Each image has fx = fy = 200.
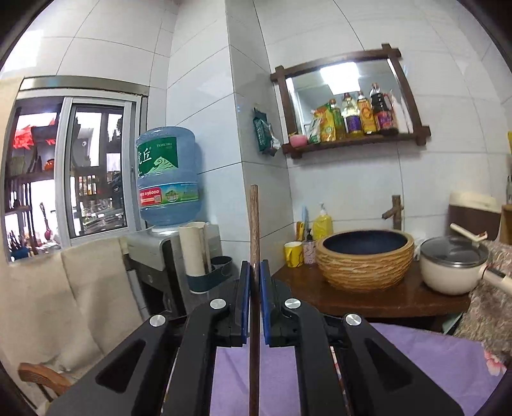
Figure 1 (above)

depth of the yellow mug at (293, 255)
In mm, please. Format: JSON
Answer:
{"answer_mm": 886}
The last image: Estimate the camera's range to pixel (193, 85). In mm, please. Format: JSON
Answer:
{"answer_mm": 788}
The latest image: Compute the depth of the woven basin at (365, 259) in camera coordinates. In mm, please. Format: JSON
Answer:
{"answer_mm": 484}
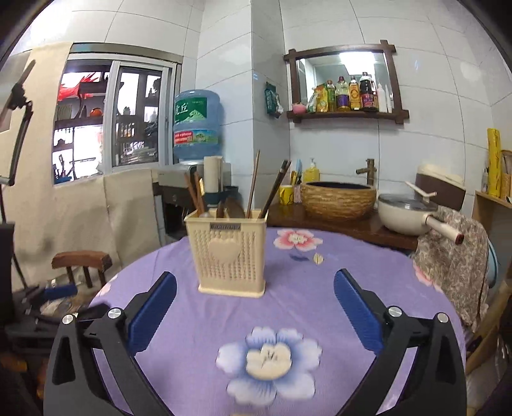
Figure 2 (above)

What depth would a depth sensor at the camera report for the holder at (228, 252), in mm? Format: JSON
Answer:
{"answer_mm": 333}
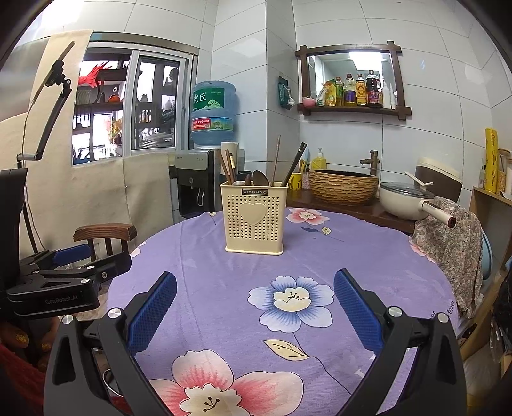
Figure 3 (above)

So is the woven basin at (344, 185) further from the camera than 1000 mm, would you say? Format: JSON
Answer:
{"answer": false}
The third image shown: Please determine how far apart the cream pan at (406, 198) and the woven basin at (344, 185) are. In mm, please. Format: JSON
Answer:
{"answer_mm": 292}
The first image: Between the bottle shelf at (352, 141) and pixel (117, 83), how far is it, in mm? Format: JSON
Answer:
{"answer_mm": 1203}
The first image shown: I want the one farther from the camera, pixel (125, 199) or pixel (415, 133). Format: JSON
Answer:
{"answer": "pixel (125, 199)"}
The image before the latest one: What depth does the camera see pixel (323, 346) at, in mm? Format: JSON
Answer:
{"answer_mm": 223}
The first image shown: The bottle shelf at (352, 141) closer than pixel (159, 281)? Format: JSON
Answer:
{"answer": false}
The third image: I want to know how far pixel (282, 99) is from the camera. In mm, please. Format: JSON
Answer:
{"answer_mm": 1009}
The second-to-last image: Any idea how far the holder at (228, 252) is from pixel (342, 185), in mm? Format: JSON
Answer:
{"answer_mm": 903}
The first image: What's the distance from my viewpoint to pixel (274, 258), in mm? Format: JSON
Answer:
{"answer_mm": 859}
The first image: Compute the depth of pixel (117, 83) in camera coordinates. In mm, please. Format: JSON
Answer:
{"answer_mm": 650}
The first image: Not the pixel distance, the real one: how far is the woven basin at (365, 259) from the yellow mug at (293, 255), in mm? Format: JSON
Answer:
{"answer_mm": 427}
